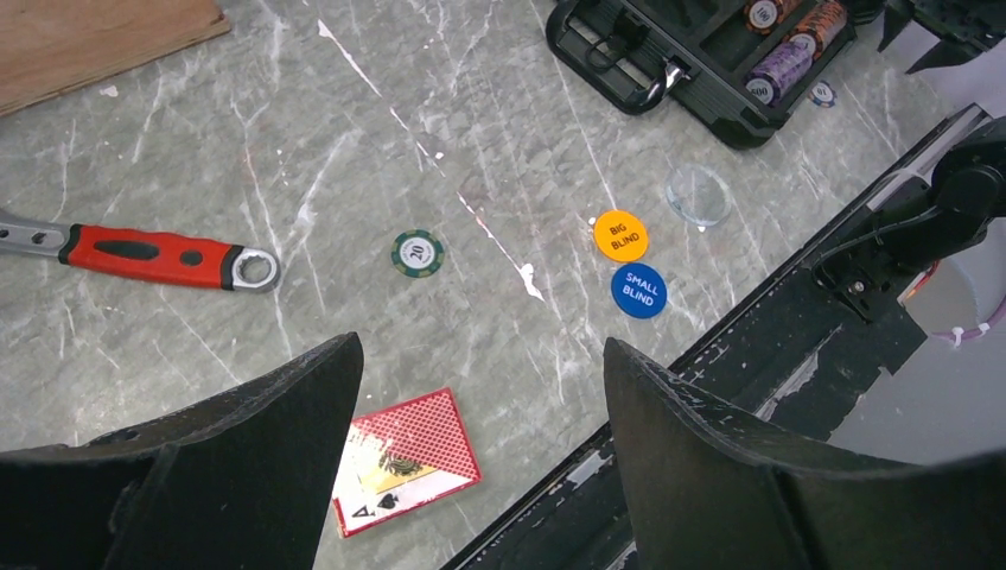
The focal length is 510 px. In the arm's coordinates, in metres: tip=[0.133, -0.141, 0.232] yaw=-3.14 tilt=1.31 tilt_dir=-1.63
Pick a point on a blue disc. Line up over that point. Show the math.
Blue disc: at (637, 284)
Spot straight below the gripper: (420, 439)
Error right in the picture: about 0.170 m
Error up in the picture: about 0.135 m
Picture right, in the arm's axes = (cos(yaw), sin(yaw)) = (cos(-3.14), sin(-3.14)) = (-1.000, -0.002)
Picture up, in the arm's axes = (-sin(yaw), cos(yaw)) = (0.002, -1.000)
Move = error right * picture right + error up * picture up = 0.170 * (-1.000, -0.002) + 0.135 * (0.002, -1.000) = (-0.170, -0.135) m
Goal = tip + move = (0.133, -0.141) + (-0.170, -0.135) = (-0.037, -0.276) m
Distance to move = sqrt((-0.170)^2 + (-0.135)^2) = 0.217 m
Lined up already (within 0.02 m)? 0.217 >= 0.02, so no
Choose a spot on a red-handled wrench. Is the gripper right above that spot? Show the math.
Red-handled wrench: at (161, 258)
Spot straight below the gripper: (420, 439)
Error right in the picture: about -0.183 m
Error up in the picture: about 0.111 m
Picture right, in the arm's axes = (cos(yaw), sin(yaw)) = (cos(-3.14), sin(-3.14)) = (-1.000, -0.002)
Picture up, in the arm's axes = (-sin(yaw), cos(yaw)) = (0.002, -1.000)
Move = error right * picture right + error up * picture up = -0.183 * (-1.000, -0.002) + 0.111 * (0.002, -1.000) = (0.183, -0.111) m
Goal = tip + move = (0.133, -0.141) + (0.183, -0.111) = (0.316, -0.252) m
Distance to move = sqrt(0.183^2 + (-0.111)^2) = 0.214 m
Lined up (within 0.02 m)? 0.214 >= 0.02, so no
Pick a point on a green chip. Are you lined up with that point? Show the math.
Green chip: at (416, 249)
Spot straight below the gripper: (420, 439)
Error right in the picture: about -0.013 m
Error up in the picture: about 0.144 m
Picture right, in the arm's axes = (cos(yaw), sin(yaw)) = (cos(-3.14), sin(-3.14)) = (-1.000, -0.002)
Picture up, in the arm's axes = (-sin(yaw), cos(yaw)) = (0.002, -1.000)
Move = error right * picture right + error up * picture up = -0.013 * (-1.000, -0.002) + 0.144 * (0.002, -1.000) = (0.013, -0.144) m
Goal = tip + move = (0.133, -0.141) + (0.013, -0.144) = (0.146, -0.285) m
Distance to move = sqrt(0.013^2 + (-0.144)^2) = 0.145 m
Lined up (within 0.02 m)? 0.145 >= 0.02, so no
